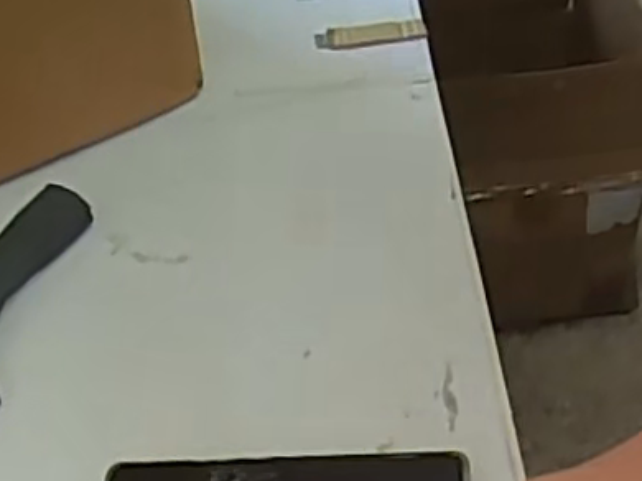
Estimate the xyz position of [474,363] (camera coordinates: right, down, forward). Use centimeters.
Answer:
(7.7, 6.1, 52.7)

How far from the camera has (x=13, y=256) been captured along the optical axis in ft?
1.94

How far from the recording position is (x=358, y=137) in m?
0.68

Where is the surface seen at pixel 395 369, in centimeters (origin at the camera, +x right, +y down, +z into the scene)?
(3.7, 6.4, 52.5)

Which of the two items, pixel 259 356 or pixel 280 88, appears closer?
pixel 259 356

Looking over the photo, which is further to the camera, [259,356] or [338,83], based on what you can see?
[338,83]

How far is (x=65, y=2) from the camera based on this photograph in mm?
762

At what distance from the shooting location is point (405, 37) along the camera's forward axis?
738mm

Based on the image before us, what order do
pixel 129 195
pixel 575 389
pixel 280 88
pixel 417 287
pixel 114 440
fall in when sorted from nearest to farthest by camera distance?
pixel 114 440, pixel 417 287, pixel 129 195, pixel 280 88, pixel 575 389

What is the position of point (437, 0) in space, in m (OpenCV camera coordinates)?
(0.180, -0.371, 1.637)

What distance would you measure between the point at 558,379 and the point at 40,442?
3.581 ft

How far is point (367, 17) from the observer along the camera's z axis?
75.6 cm

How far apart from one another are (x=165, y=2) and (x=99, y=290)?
0.26 meters

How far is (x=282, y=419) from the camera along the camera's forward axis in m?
0.49

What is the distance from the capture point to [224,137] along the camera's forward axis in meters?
0.68

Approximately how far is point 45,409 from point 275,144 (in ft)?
0.78

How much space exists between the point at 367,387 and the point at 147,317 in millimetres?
129

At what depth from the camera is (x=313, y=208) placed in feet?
2.07

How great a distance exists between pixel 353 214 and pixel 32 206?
0.18 meters

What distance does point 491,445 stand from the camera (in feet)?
1.57

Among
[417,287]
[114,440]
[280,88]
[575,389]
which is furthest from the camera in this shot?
[575,389]

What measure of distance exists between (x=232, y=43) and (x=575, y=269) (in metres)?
0.84

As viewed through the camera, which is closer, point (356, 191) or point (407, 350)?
point (407, 350)
